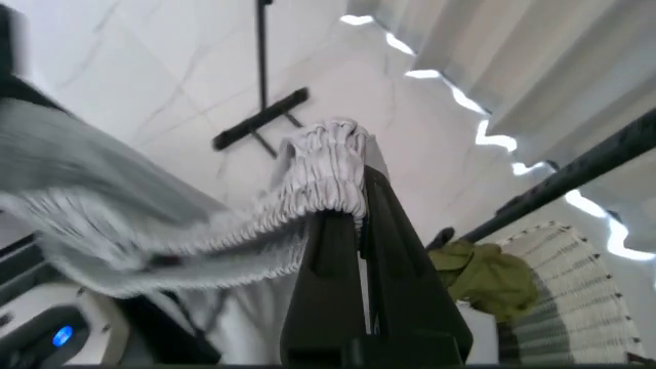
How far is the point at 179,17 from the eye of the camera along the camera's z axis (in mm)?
1350

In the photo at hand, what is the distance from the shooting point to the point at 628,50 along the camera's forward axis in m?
0.834

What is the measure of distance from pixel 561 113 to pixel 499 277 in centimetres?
83.8

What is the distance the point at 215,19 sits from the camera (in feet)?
4.505

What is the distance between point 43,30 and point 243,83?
0.754 m

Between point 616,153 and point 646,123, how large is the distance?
0.047 metres

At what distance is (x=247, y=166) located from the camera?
1.087m

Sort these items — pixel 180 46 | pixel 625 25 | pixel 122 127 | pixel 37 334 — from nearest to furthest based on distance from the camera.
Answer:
pixel 37 334, pixel 625 25, pixel 122 127, pixel 180 46

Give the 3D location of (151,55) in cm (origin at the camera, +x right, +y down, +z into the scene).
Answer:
(-65.9, -48.9, 123.7)

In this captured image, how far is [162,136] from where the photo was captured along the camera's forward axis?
108.9 centimetres

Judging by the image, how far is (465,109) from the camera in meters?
1.328

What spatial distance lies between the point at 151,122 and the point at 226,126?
0.811 ft

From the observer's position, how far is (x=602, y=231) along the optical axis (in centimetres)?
115.0

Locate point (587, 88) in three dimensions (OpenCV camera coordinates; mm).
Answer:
(777, -282, 948)

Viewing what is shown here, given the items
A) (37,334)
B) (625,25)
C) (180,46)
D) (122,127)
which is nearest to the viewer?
(37,334)

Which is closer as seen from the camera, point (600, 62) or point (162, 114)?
point (600, 62)

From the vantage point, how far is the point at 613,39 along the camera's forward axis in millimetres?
843

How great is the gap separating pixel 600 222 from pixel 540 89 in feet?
1.801

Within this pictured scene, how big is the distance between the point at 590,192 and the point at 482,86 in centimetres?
52.8

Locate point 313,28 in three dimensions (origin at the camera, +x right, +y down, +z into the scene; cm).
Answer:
(-4.9, -68.3, 142.8)

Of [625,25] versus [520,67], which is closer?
[625,25]

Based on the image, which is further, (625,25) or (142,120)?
(142,120)

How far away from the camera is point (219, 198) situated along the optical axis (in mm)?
1027
